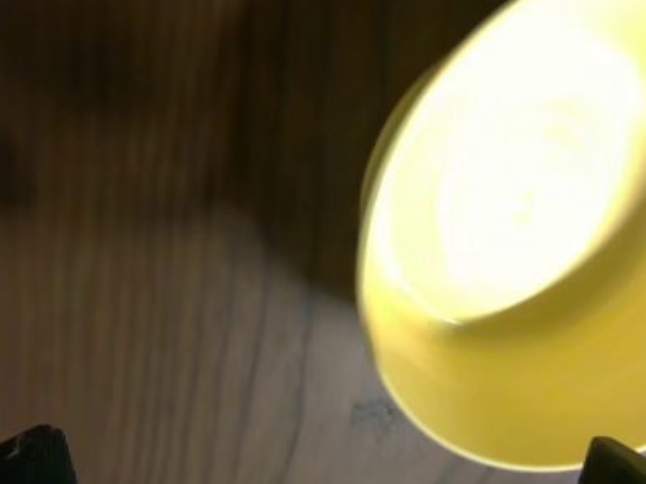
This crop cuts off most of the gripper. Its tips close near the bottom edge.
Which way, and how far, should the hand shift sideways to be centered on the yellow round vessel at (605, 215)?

8.7 centimeters to the right

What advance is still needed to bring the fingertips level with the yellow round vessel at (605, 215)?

8.4 centimeters

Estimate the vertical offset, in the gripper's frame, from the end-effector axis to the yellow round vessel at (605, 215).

2.2 centimeters up

